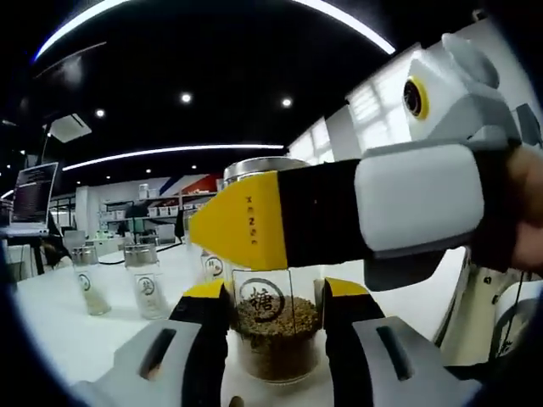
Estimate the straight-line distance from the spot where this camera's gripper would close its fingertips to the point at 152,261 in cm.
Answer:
14.3

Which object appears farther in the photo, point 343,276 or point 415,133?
point 343,276

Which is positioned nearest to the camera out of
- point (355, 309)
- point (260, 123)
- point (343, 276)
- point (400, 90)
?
point (355, 309)

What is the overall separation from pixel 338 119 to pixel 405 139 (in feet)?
4.47

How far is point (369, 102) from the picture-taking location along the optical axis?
2.13 m

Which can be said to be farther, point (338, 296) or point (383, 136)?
point (383, 136)

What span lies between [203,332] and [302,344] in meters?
0.06

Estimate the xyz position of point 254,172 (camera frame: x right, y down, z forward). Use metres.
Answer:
(-0.010, -0.013, 0.075)

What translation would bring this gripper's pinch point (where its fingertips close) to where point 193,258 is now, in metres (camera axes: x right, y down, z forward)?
(-0.090, 0.012, 0.051)

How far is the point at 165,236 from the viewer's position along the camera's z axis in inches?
153.22

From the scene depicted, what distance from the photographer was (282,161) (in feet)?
0.26

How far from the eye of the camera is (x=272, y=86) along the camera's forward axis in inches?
100.07

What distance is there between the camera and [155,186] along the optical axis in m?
4.58

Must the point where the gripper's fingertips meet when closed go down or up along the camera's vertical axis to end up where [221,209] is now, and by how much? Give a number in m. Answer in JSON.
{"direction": "up", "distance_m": 0.048}

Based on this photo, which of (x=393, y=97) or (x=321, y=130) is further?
(x=321, y=130)

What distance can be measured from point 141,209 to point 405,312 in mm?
4113

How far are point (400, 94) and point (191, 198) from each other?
212.92 inches

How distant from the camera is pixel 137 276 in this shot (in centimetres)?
13.7

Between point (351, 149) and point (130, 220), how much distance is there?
4.48 m

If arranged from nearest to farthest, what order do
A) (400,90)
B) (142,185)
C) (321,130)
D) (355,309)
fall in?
(355,309) < (400,90) < (321,130) < (142,185)

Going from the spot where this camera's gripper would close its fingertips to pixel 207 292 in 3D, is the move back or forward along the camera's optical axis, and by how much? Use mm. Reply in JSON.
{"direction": "back", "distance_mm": 35}

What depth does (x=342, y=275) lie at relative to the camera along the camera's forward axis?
0.24m

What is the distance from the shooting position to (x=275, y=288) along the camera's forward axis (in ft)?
0.26

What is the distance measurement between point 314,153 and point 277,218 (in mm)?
3786

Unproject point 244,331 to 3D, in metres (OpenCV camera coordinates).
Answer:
(-0.018, 0.072, 0.080)

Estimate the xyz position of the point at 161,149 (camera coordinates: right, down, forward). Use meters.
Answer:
(-2.542, -1.156, 3.208)

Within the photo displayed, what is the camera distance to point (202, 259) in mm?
170
